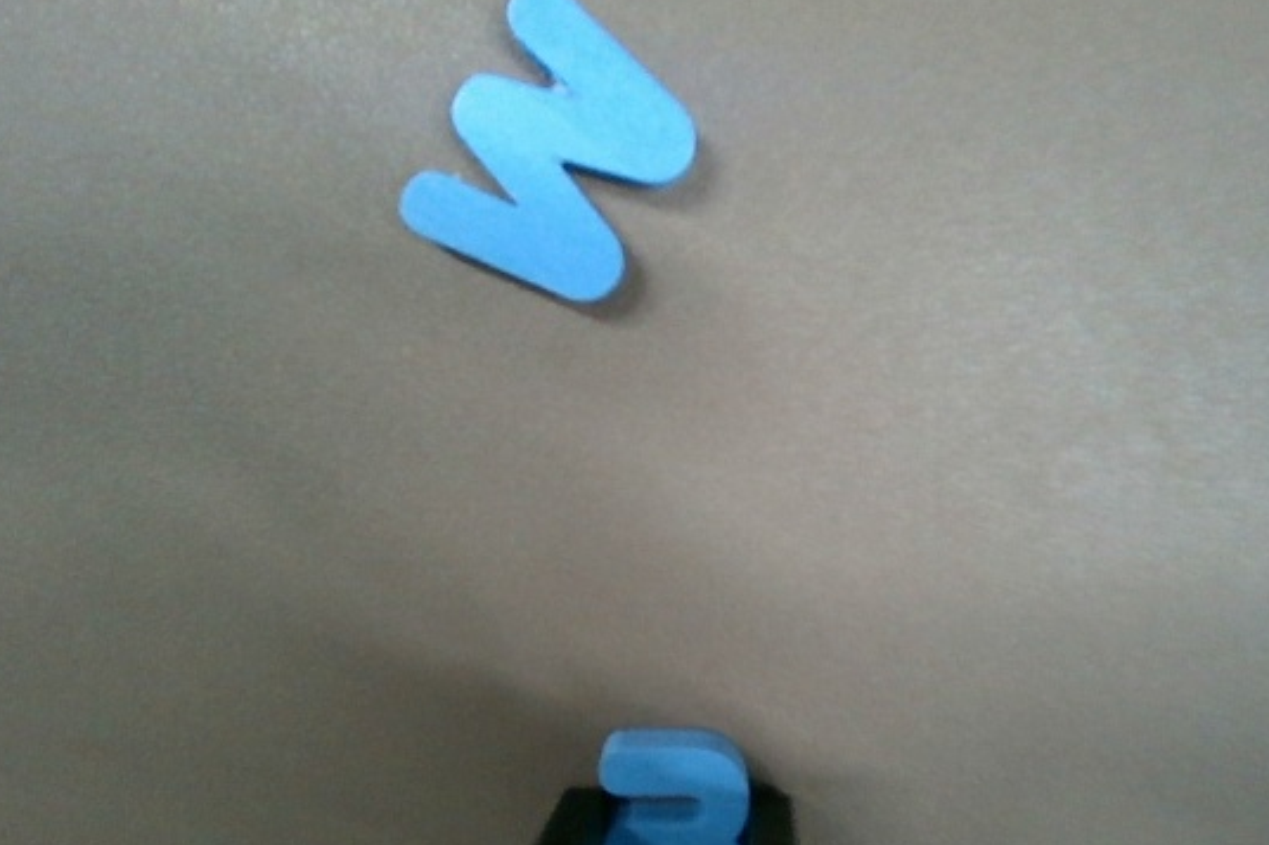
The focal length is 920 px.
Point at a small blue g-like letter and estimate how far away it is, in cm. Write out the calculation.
Position in the image: (680, 779)
Endpoints: (607, 839), (739, 839)
Size in pixels = 739 − 607 = 132 px
Actual size ≈ 2.2 cm
Distance = focal length × actual size ÷ size in pixels = 920 × 2.2 ÷ 132 = 15.3 cm
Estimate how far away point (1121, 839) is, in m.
0.158
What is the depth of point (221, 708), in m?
0.150
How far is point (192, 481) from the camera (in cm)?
14.2
